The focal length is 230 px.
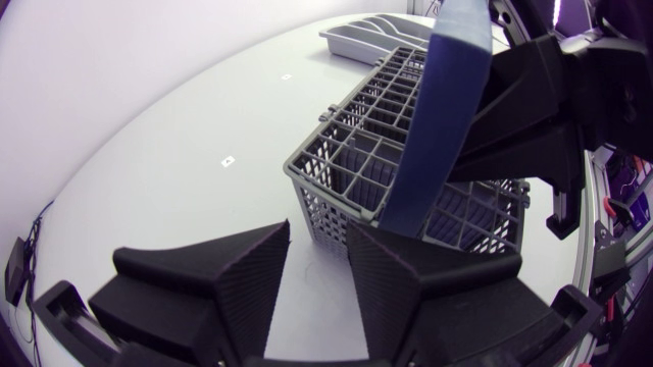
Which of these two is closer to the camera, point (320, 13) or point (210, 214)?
point (210, 214)

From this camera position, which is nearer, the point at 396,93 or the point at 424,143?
the point at 424,143

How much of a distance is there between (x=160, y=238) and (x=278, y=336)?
191mm

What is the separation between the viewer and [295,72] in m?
0.457

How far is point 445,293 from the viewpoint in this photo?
37 millimetres

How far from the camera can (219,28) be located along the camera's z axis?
0.517 metres

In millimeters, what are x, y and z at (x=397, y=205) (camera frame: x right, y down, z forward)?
(31, 15, 84)

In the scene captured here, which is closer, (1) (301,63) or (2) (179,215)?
(2) (179,215)

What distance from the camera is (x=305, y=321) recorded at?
175 millimetres

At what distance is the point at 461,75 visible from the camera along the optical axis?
0.045 metres

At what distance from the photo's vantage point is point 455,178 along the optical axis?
8.6 cm

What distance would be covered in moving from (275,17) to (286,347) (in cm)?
79.9

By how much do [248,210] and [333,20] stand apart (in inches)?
29.53

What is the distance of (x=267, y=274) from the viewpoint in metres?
0.073

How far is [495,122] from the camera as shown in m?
0.071

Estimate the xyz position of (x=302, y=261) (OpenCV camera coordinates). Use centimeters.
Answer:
(-1.4, 9.4, 21.4)

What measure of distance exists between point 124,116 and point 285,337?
0.608m

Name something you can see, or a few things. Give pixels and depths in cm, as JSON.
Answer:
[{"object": "basket", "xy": [378, 163], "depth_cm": 13.4}, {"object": "handle", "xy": [439, 122], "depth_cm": 5.7}]
